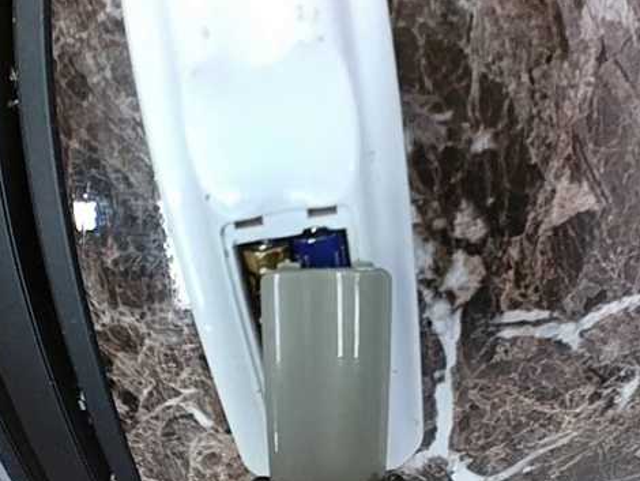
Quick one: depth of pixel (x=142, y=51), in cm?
approximately 7.5 cm
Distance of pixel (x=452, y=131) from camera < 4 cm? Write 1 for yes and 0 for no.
0
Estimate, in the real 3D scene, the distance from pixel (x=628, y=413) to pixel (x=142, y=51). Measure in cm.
approximately 18.4 cm
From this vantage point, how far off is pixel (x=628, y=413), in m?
approximately 0.136 m
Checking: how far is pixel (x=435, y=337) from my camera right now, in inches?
approximately 4.7 in
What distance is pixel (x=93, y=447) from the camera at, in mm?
approximately 132 mm
